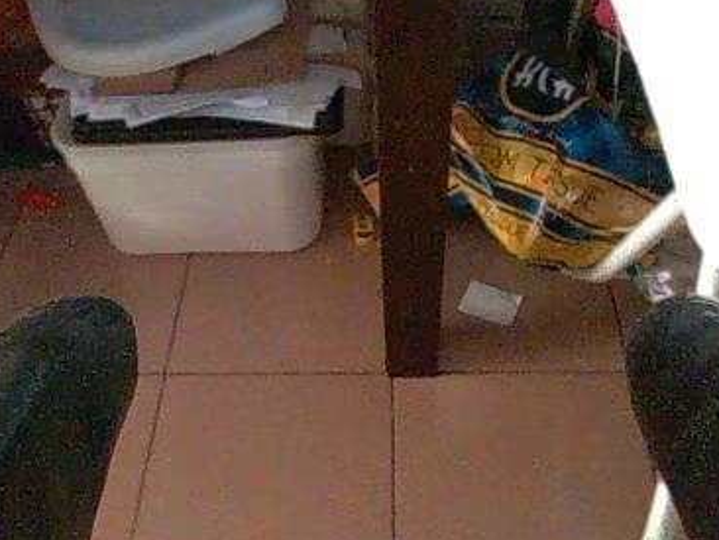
Is it the point at column 511, row 480 or the point at column 527, row 16 that's closer to the camera?
point at column 511, row 480
So how far away from us is the point at column 340, row 305 in this picture? [cm] Digits only.
94.2
Does the gap between the lens and the point at column 2, row 309 exceed 50 cm? Return a boolean.
true
Which object, the point at column 417, row 203 or the point at column 67, row 99, has more distance to the camera?
point at column 67, row 99
Compute the depth of the point at column 219, row 401 in camera coordinates. [cm] Digits only.
87.4
How far apart are the point at column 2, row 309 and the point at column 511, row 480 in real space, point to point? [cm] Digits only.
63.8
